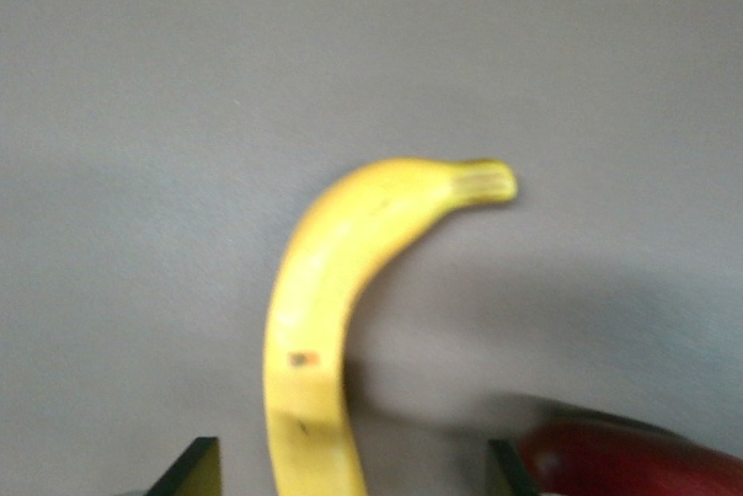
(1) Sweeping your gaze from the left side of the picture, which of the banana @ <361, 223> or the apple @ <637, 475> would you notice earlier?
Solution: The banana.
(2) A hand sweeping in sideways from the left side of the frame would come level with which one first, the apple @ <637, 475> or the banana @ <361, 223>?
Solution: The banana.
